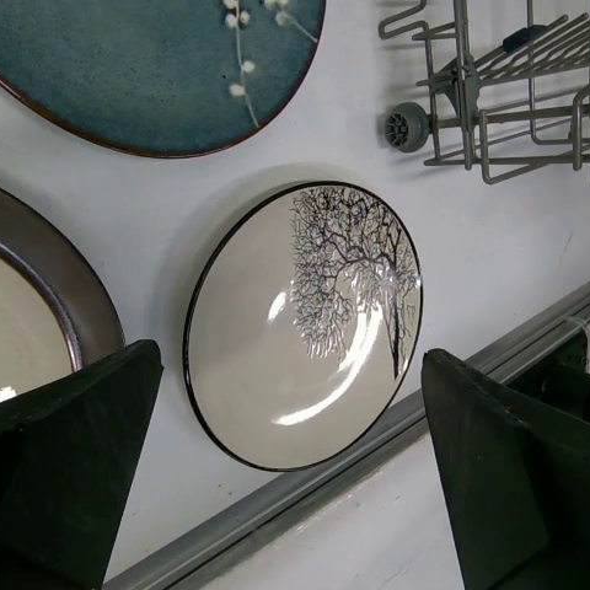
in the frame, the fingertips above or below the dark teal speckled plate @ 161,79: Below.
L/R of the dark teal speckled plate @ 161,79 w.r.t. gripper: Left.
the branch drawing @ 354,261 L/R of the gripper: Right.
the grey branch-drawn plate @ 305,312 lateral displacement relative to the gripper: 0.3 cm right.
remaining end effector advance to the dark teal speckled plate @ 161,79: 17.4 cm.
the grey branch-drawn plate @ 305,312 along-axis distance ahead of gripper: 14.1 cm.
